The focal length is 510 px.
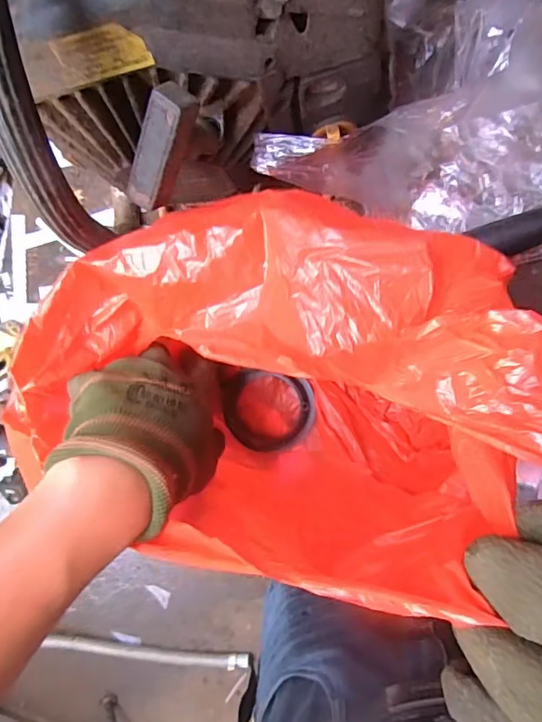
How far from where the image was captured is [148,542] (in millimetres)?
280

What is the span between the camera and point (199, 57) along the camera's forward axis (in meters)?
0.28

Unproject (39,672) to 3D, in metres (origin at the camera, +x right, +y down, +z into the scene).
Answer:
(-0.635, 0.853, 1.387)

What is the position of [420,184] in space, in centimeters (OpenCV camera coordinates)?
(11.9, -14.0, 40.1)

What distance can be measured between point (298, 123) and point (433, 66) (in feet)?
0.36

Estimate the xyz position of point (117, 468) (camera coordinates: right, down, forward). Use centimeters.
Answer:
(-8.1, 5.6, 26.5)

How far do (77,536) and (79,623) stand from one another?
4.359ft

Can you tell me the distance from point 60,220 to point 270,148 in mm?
137

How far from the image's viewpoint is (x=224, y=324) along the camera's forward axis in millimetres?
300

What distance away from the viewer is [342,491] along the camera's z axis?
0.37m

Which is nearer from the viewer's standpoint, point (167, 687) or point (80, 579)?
point (80, 579)

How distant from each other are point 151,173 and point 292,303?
0.11m

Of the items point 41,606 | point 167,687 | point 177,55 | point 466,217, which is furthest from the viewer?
point 167,687

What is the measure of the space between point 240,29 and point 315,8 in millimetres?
41

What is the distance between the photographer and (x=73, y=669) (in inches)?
54.26

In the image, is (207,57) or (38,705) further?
(38,705)

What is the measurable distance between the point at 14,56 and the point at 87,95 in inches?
2.86

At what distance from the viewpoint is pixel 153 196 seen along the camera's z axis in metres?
0.29

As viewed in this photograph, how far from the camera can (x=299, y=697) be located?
1.514ft

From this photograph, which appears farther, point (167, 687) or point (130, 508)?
point (167, 687)

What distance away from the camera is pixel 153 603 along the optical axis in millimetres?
1361

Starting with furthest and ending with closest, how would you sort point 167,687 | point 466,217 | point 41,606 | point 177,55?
1. point 167,687
2. point 466,217
3. point 177,55
4. point 41,606

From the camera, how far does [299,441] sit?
424 millimetres
